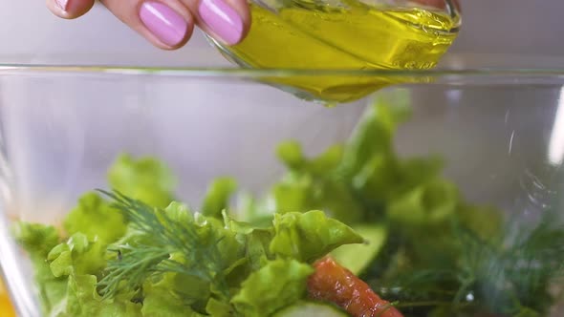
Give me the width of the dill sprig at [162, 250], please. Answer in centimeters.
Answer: 3.1 cm
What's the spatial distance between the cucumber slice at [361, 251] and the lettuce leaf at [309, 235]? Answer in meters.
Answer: 0.045 m
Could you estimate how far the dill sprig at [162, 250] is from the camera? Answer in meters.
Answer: 0.338 m
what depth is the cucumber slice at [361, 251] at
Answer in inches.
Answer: 14.9 in
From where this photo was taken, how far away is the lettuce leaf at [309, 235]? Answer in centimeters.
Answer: 33.8 cm
